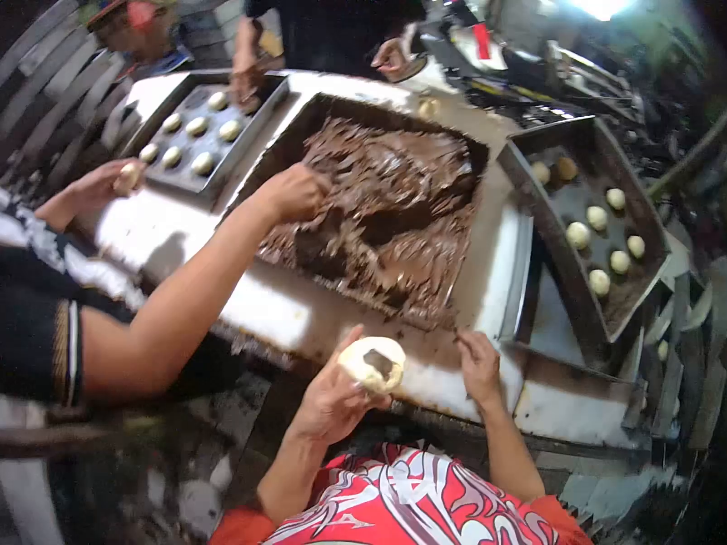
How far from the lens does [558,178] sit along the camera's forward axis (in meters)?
0.456

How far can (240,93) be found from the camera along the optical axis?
577 mm

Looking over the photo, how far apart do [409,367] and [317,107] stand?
573 millimetres

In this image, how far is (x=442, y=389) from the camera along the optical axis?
45.0cm

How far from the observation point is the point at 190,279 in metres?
0.262

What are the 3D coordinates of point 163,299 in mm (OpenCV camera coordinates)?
(-207, 28, 240)

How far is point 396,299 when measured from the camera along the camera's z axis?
0.441 m

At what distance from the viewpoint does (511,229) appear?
52.5cm

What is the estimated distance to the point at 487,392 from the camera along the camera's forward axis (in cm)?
36.7

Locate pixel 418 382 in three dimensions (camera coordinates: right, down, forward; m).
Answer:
(0.097, 0.189, 0.456)

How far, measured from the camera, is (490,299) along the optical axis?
49.6 cm

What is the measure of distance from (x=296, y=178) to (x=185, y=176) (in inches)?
15.59

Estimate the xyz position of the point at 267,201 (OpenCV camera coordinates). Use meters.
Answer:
(-0.125, -0.094, 0.349)

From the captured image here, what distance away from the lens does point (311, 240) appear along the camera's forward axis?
0.463 metres
